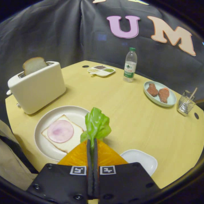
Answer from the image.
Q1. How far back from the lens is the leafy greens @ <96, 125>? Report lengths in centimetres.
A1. 15.0

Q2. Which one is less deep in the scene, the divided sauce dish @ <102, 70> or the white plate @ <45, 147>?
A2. white plate

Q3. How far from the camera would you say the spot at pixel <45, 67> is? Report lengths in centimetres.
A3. 26.1

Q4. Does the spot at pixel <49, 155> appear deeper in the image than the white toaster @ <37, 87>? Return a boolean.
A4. False

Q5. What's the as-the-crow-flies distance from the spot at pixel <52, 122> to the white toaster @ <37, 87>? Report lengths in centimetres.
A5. 14.9

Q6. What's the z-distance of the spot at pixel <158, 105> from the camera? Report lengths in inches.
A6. 15.2

